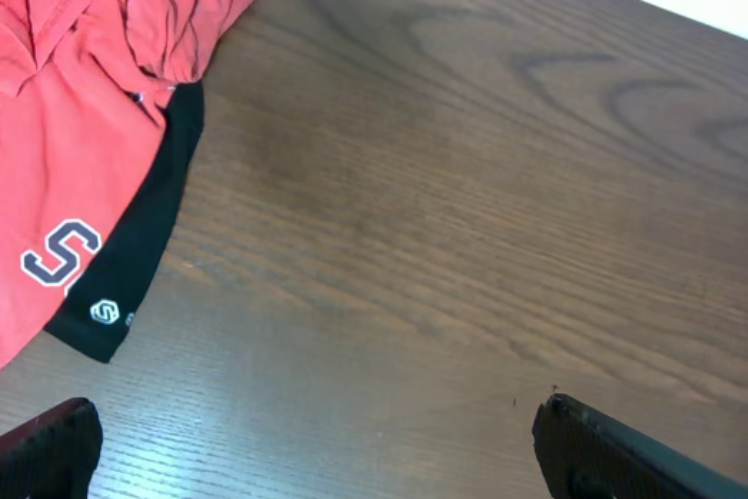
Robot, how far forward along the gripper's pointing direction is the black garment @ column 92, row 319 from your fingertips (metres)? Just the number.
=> 0.201
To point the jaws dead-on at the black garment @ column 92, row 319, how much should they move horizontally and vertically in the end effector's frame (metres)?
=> left by 0.159, then down by 0.109
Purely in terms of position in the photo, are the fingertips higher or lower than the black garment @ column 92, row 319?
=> lower
